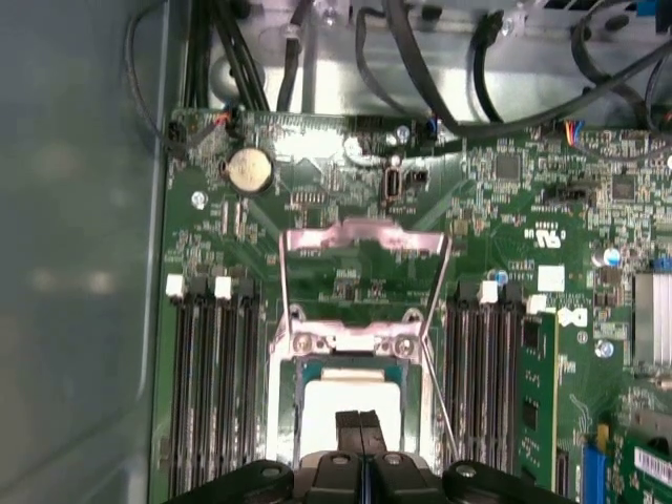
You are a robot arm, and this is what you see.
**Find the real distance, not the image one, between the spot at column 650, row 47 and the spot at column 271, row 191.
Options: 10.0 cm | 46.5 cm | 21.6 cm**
21.6 cm

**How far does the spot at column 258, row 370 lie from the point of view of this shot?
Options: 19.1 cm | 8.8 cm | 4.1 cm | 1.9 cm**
19.1 cm

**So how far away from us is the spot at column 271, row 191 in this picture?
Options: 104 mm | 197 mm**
197 mm

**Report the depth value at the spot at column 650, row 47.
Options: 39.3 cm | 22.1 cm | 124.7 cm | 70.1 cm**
22.1 cm

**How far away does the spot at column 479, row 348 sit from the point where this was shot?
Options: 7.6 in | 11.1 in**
7.6 in

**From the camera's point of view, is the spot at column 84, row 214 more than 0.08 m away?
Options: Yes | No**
Yes

